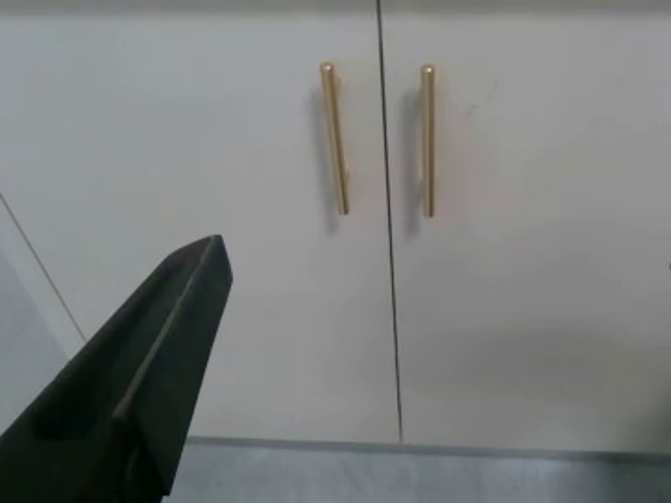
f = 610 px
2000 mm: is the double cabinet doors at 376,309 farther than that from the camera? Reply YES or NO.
NO
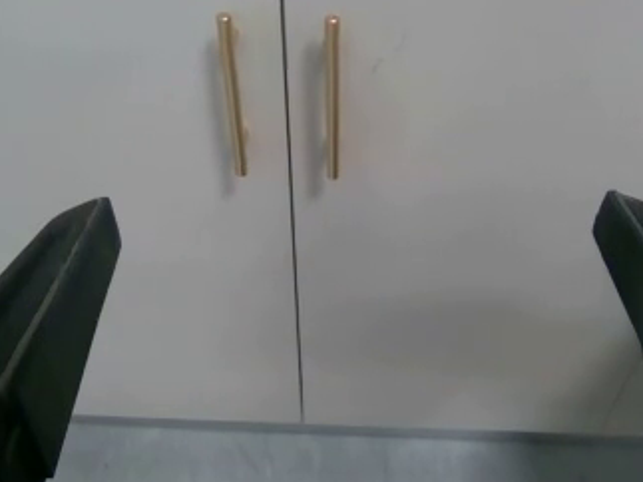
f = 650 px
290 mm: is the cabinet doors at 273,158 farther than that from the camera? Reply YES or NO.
YES
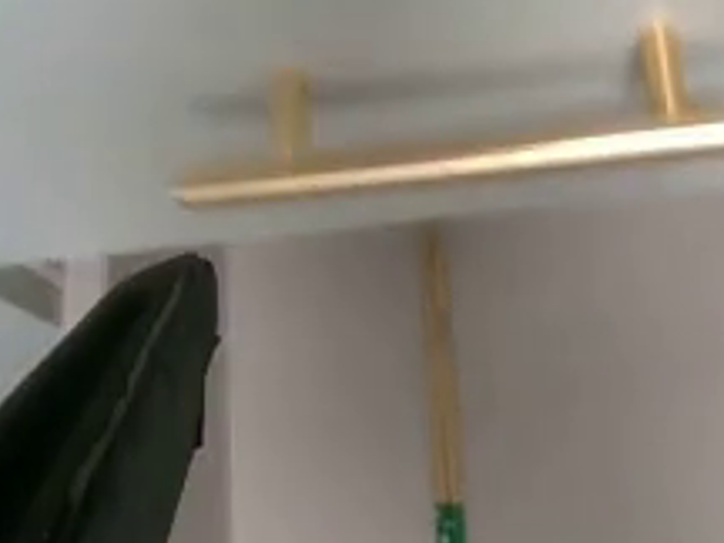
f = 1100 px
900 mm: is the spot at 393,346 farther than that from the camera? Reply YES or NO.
NO
